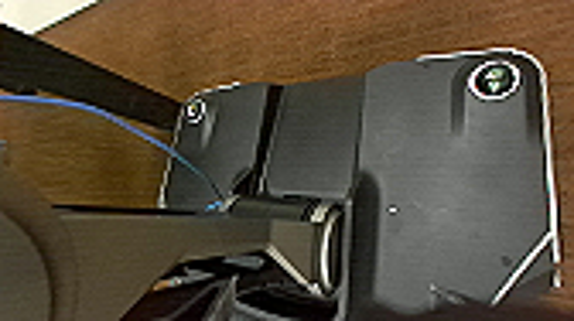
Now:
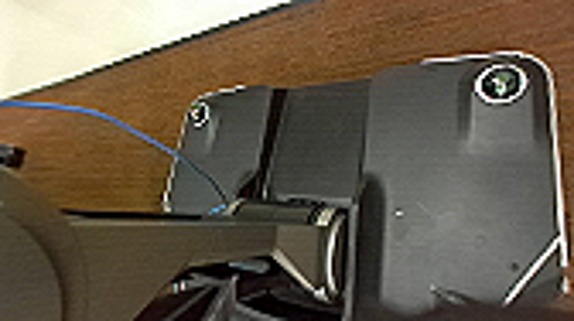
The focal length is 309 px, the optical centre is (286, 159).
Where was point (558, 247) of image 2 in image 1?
[550, 240]
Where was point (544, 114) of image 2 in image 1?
[537, 110]
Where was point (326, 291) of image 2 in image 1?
[319, 286]
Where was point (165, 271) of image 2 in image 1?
[157, 266]
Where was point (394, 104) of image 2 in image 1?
[389, 100]
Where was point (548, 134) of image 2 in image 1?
[540, 128]
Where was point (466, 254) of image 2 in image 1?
[459, 249]
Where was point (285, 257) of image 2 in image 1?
[279, 253]
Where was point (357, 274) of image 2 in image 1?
[351, 270]
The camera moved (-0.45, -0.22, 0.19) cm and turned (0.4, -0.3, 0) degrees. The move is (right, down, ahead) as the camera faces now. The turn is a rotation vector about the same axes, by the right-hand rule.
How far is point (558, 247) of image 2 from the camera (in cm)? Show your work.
Same point in image 1: (550, 240)
Lens distortion: small
Corrected for the turn = (550, 240) rotated by (-0.4, 0.3, 0) degrees = (553, 243)
Disparity in x = 553 - 558 = -5 px, too small to triangulate
Estimated depth: about 34.4 cm
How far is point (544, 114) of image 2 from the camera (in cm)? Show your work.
Same point in image 1: (537, 110)
Lens distortion: small
Corrected for the turn = (537, 110) rotated by (-0.4, 0.3, 0) degrees = (539, 112)
Disparity in x = 539 - 544 = -5 px, too small to triangulate
Estimated depth: about 38.3 cm
